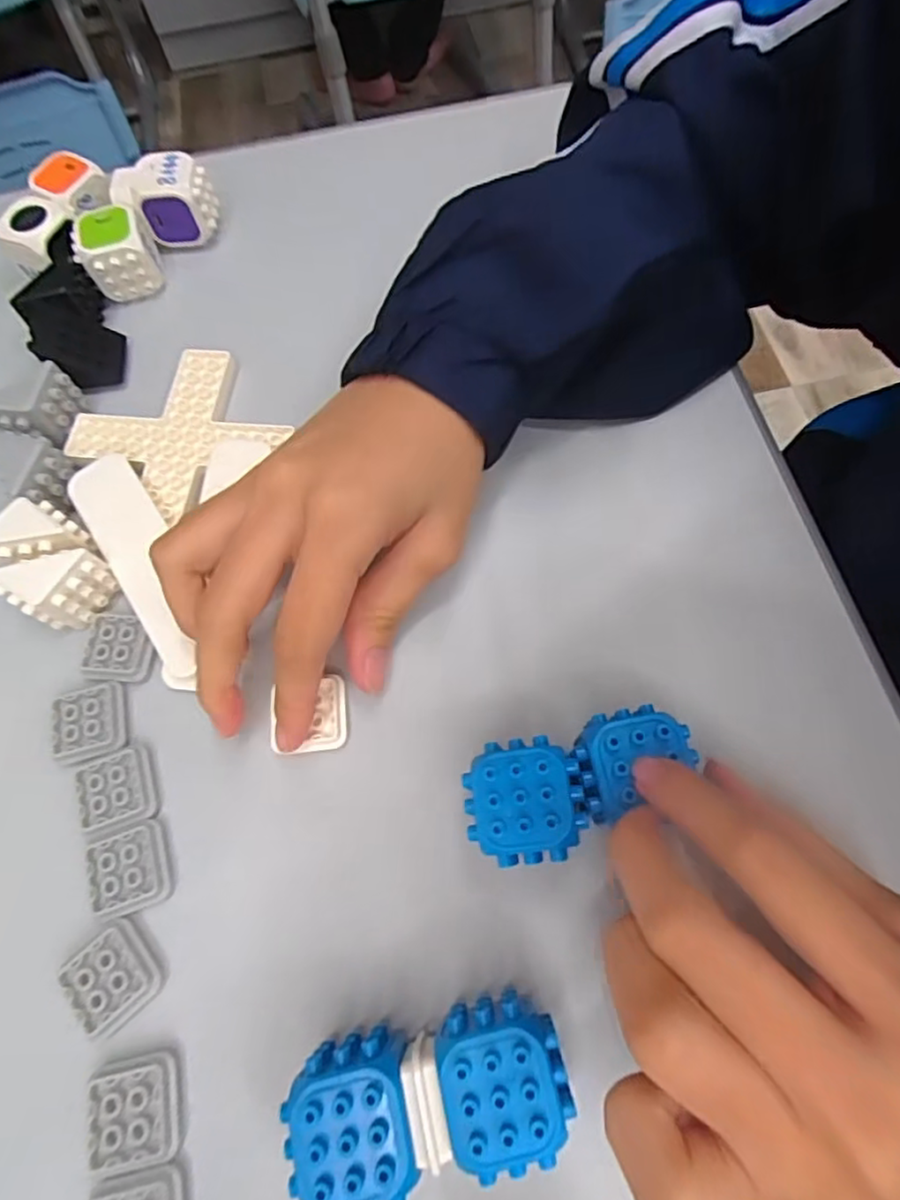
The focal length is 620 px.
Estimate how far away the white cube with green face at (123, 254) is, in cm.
31.1
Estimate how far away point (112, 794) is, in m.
0.223
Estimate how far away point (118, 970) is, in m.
0.199
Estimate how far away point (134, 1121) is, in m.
0.186
